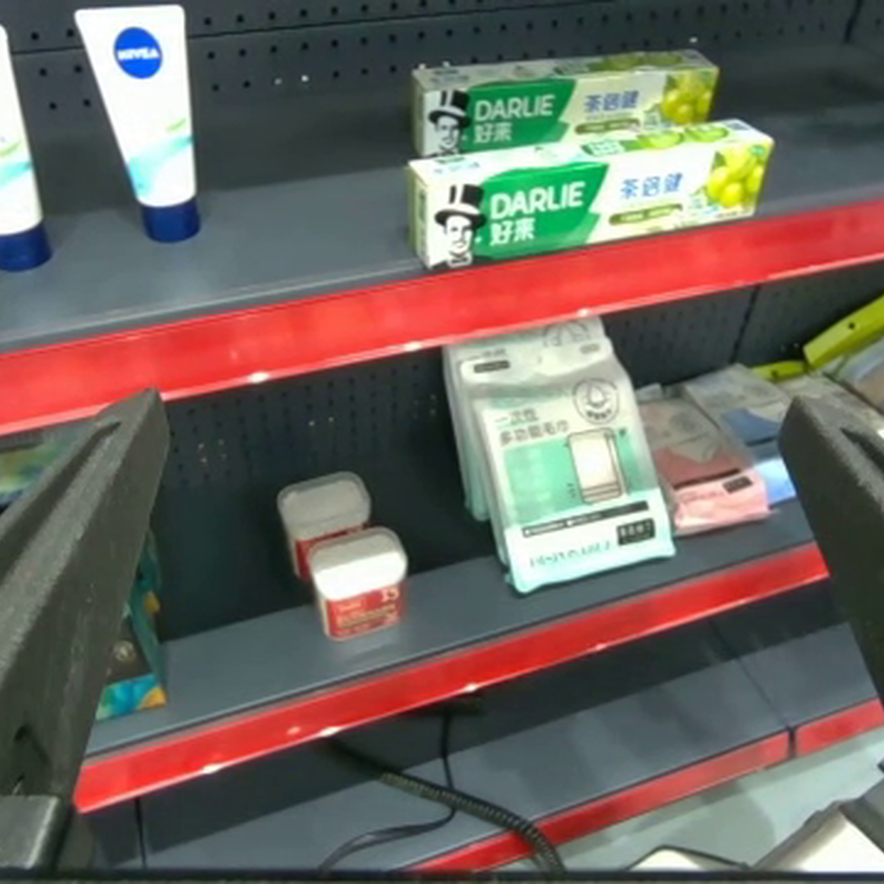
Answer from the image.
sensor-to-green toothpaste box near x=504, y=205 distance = 45.4 centimetres.
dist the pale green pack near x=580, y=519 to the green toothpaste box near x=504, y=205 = 43.4 centimetres.
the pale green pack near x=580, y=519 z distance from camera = 81.7 centimetres.
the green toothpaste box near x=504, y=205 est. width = 5.6 centimetres.
